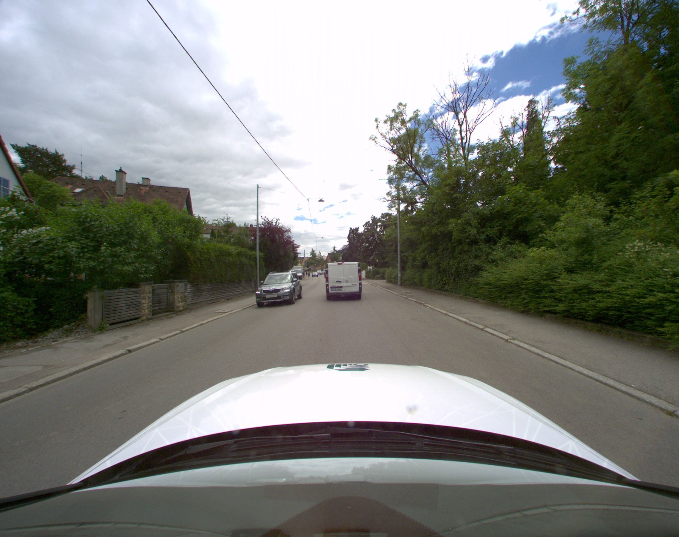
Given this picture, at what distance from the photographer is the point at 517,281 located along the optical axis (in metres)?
7.70

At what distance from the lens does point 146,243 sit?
850 cm

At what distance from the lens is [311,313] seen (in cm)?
893

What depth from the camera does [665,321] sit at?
441 cm

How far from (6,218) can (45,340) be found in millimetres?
2927

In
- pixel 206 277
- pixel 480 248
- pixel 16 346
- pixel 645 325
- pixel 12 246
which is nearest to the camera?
pixel 645 325

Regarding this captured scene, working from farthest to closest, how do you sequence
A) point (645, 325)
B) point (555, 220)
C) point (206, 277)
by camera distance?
point (206, 277) > point (555, 220) > point (645, 325)

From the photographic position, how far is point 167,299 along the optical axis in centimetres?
966

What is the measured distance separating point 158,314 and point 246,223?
31.0 m

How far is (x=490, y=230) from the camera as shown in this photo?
1084cm

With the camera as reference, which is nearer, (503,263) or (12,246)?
(12,246)

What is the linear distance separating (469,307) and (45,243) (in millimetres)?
12835

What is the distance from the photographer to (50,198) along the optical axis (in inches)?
647

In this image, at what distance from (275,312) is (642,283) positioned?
948cm

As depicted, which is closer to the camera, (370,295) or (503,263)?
(503,263)

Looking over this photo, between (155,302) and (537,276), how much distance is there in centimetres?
1230

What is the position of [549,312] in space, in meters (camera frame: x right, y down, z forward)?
(5.87, 1.27, 7.26)

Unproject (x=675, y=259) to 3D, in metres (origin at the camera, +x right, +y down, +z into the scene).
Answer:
(5.67, -0.12, 4.34)

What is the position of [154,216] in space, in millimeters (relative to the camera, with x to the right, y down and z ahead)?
(-7525, -1992, 10093)

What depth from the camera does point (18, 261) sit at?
624 centimetres

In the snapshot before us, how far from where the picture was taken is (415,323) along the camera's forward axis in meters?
7.07

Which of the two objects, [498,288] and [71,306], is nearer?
[71,306]

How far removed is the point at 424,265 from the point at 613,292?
13.8 metres
